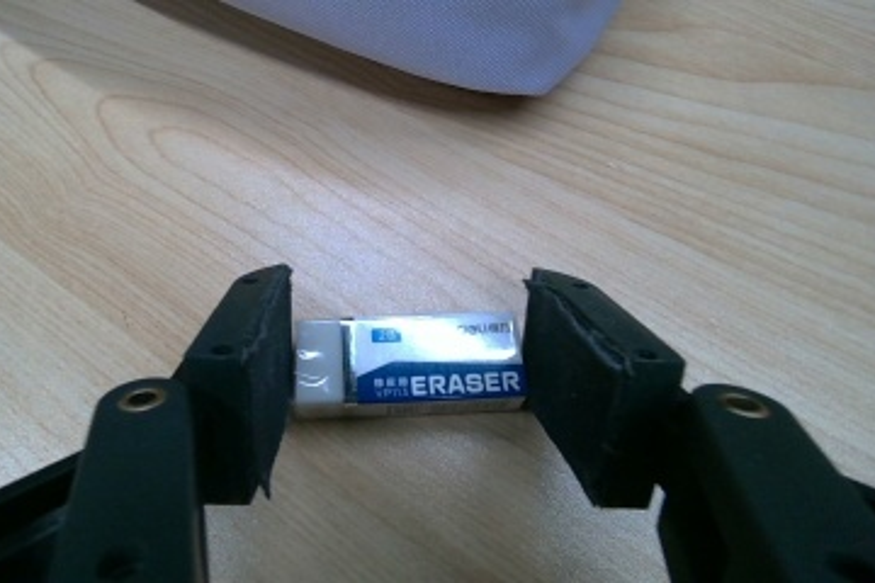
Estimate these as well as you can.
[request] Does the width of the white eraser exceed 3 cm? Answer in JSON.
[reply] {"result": false}
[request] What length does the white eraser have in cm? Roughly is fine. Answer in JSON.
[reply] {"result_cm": 4}
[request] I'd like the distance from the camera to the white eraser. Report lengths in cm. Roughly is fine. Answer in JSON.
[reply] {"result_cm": 9}
